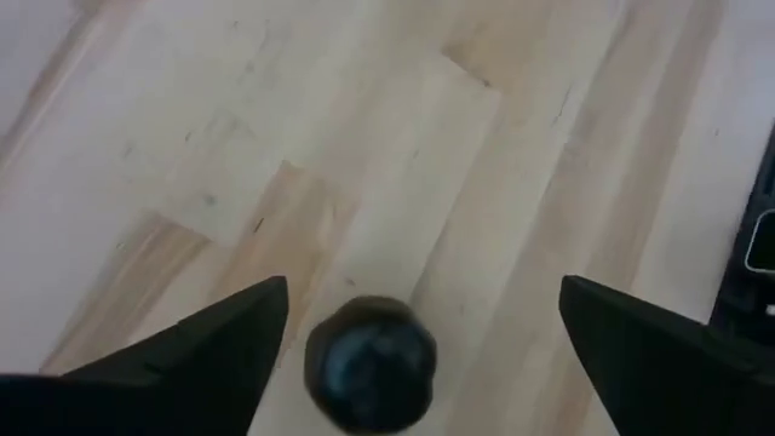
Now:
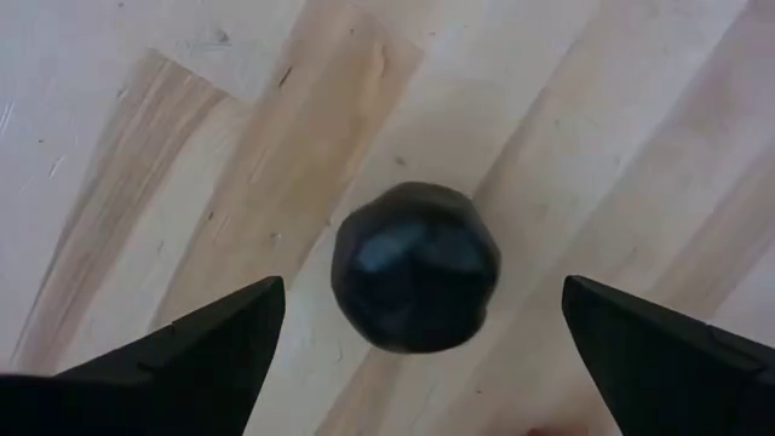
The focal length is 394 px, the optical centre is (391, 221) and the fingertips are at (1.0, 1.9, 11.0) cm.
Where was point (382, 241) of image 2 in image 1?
[347, 340]
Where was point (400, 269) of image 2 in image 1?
[363, 360]
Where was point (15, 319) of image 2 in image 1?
out of view
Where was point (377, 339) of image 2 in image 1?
[347, 426]
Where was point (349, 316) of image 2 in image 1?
[323, 410]
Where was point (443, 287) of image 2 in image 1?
[398, 371]
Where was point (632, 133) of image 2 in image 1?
[510, 248]
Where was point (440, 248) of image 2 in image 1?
[392, 340]
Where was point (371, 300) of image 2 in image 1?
[341, 390]
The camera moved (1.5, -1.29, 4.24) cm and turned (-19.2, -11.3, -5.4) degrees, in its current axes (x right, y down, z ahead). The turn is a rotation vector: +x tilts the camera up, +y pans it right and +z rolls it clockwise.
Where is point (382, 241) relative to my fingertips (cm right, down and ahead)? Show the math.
Match in image 1: (347, 340)
Lens distortion: small
Corrected for the turn = (347, 340) rotated by (19.2, 11.3, 5.4) degrees = (421, 203)
Parallax in x = 421 - 382 = 39 px
Pixels from centre = 421 - 391 = 30 px
Depth = (focal length * move right - pixels from centre * move ahead) / parallax = (394 * 1.5 - 30 * 4.24) / 39 = (591 - 127.2) / 39 = 463.8 / 39 = 11.9 cm
Right of the camera = (x - centre x) * depth / focal length = (382 - 391) * 11.9 / 394 = -0.3 cm
Down from the camera = (y - centre y) * depth / focal length = (241 - 221) * 11.9 / 394 = 0.6 cm
Offset = (right, down, depth) - fingertips = (-0.3, 0.6, 11.9) - (1.0, 1.9, 11.0) = (-1.3, -1.3, 0.9) cm
Would closing now pinch that exact spot? maybe
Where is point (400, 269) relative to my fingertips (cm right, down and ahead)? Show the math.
Match in image 1: (363, 360)
Lens distortion: small
Corrected for the turn = (363, 360) rotated by (19.2, 11.3, 5.4) degrees = (435, 223)
Parallax in y = 223 - 269 = -46 px
Pixels from centre = 223 - 221 = 2 px
Depth = (focal length * move down - pixels from centre * move ahead) / parallax = (394 * (-1.29) - 2 * 4.24) / (-46) = (-508.26 - 8.48) / (-46) = -516.74 / (-46) = 11.2 cm
Right of the camera = (x - centre x) * depth / focal length = (400 - 391) * 11.2 / 394 = 0.3 cm
Down from the camera = (y - centre y) * depth / focal length = (269 - 221) * 11.2 / 394 = 1.4 cm
Offset = (right, down, depth) - fingertips = (0.3, 1.4, 11.2) - (1.0, 1.9, 11.0) = (-0.7, -0.5, 0.2) cm
Would closing now pinch that exact spot? yes
